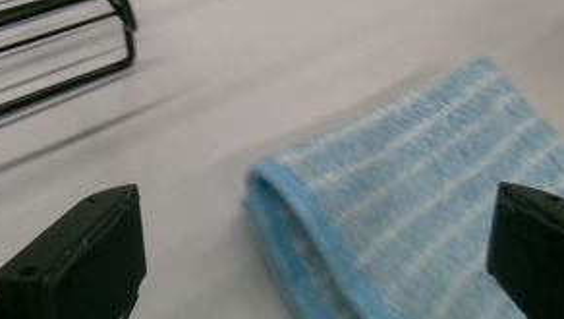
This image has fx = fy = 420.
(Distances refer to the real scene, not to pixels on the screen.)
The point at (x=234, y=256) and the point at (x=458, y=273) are 0.091m apart.
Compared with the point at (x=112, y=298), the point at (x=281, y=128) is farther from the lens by 0.117m.
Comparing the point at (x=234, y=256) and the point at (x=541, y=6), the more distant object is the point at (x=541, y=6).
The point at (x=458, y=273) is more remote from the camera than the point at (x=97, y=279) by 0.097m.
